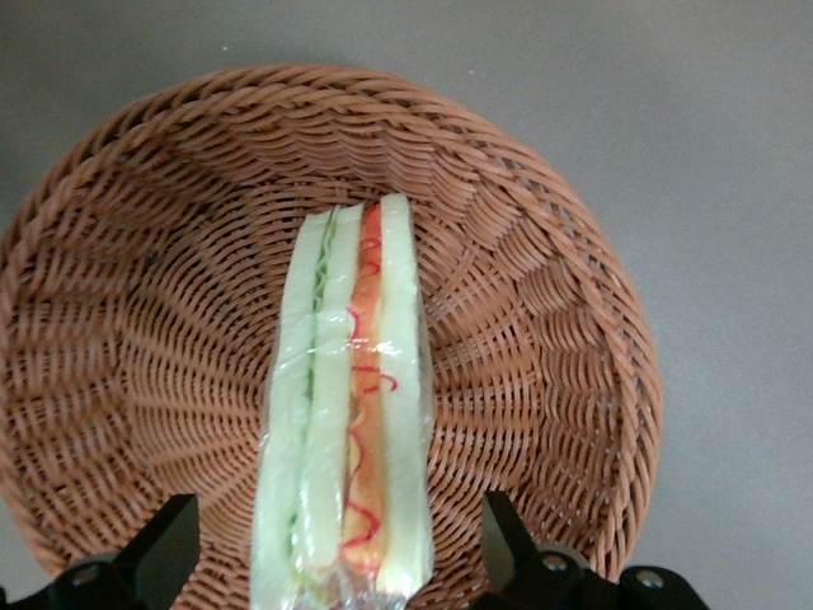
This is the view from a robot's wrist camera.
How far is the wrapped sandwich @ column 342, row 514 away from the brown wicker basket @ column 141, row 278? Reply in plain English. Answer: The direct distance between the wrapped sandwich @ column 342, row 514 and the brown wicker basket @ column 141, row 278 works out to 17.3 cm.
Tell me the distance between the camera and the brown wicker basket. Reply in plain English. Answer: The distance from the camera to the brown wicker basket is 24.4 cm.
